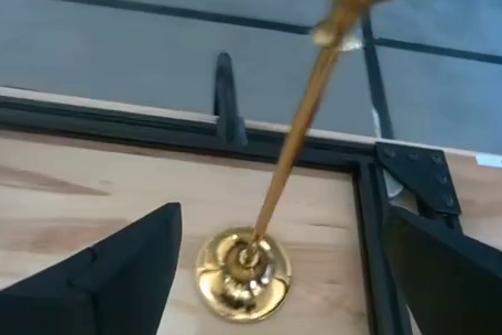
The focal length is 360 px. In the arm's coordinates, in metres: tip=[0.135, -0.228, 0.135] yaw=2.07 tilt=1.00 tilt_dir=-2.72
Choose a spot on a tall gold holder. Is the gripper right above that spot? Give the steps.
Tall gold holder: at (250, 267)
Going straight down, the gripper lands at: (239, 324)
Offset right in the picture: about 0.006 m
Offset up in the picture: about 0.036 m
Picture right, in the arm's axes = (cos(yaw), sin(yaw)) = (cos(2.07), sin(2.07)) = (-0.479, 0.878)
Picture up, in the arm's axes = (-sin(yaw), cos(yaw)) = (-0.878, -0.479)
Move = offset right * picture right + offset up * picture up = 0.006 * (-0.479, 0.878) + 0.036 * (-0.878, -0.479) = (-0.034, -0.012) m
Target = tip + move = (0.135, -0.228) + (-0.034, -0.012) = (0.101, -0.240) m
Distance to move = sqrt((-0.034)^2 + (-0.012)^2) = 0.036 m
Lined up (within 0.02 m)? 0.036 >= 0.02, so no
